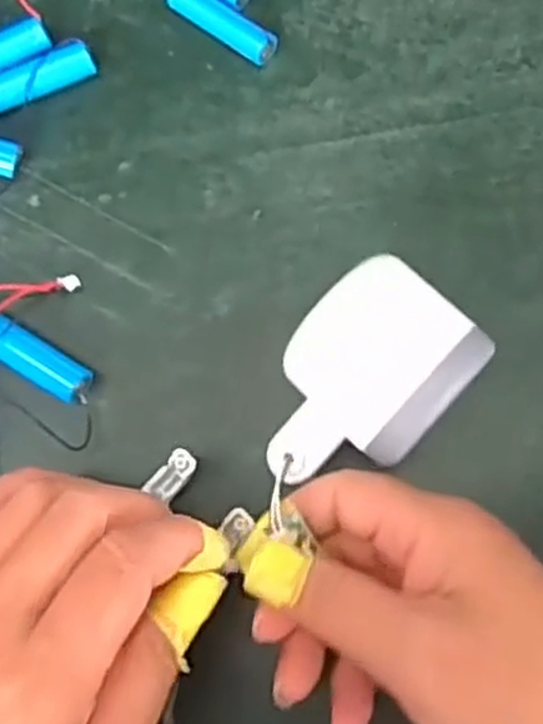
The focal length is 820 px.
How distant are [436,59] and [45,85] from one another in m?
0.168

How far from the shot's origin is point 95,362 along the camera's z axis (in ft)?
1.093

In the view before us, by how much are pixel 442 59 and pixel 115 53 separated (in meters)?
0.145

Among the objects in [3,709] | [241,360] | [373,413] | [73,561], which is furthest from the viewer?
[241,360]

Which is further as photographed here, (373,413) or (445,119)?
(445,119)

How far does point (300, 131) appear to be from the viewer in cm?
34.4

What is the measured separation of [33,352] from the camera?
32.2cm

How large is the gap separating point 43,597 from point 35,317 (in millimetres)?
125

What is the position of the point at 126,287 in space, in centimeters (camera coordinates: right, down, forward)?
(-5.8, -3.1, 33.6)

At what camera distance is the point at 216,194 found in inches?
13.43

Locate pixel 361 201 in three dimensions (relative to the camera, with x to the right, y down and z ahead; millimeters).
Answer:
(37, -67, 334)

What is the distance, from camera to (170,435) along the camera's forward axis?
32.8cm

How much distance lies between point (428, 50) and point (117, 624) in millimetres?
257

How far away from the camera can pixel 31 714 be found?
22.8cm

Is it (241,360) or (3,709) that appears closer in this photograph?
(3,709)

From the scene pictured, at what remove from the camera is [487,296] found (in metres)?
0.320

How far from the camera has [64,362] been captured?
323mm

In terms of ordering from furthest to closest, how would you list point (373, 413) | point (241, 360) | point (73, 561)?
point (241, 360) → point (373, 413) → point (73, 561)

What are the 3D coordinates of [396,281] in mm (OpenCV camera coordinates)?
(43, -28, 278)

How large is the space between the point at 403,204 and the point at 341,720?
189mm

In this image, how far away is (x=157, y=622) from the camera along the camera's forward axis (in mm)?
267

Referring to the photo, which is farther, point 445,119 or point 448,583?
point 445,119
